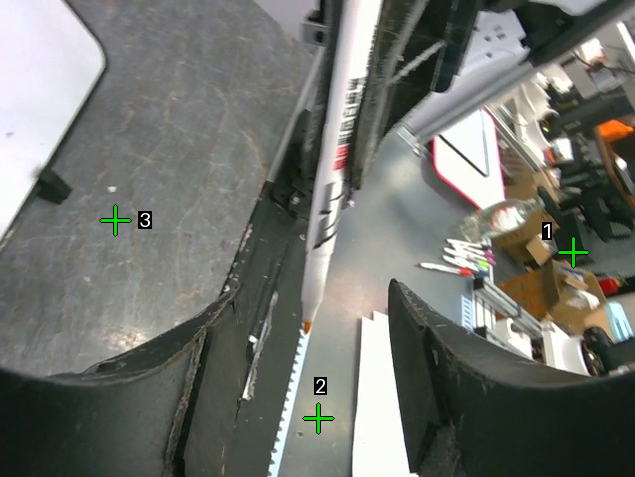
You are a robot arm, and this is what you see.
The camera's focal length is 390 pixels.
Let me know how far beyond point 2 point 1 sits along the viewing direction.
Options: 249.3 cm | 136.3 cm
249.3 cm
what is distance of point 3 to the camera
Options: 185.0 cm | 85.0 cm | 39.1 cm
39.1 cm
